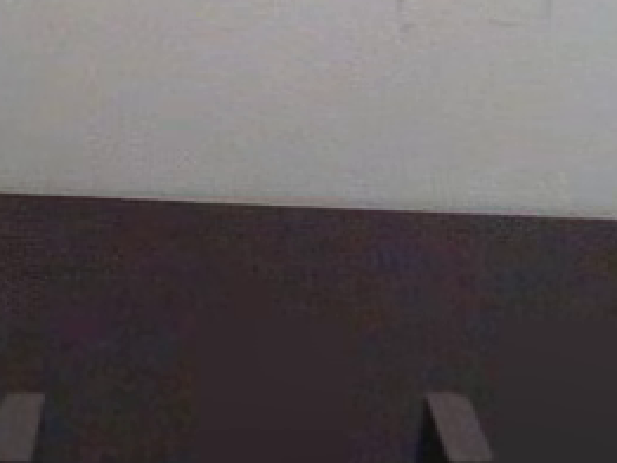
Depth of the spot at (369, 315) from the viewer?
=> 15.2 inches
Depth of the spot at (412, 216) from the viewer?
=> 17.5 inches
Depth of the spot at (1, 161) from the viewer?
=> 17.3 inches
Depth of the spot at (294, 324) from the viewer?
=> 14.9 inches
Depth of the spot at (121, 256) from the viewer?
=> 15.9 inches
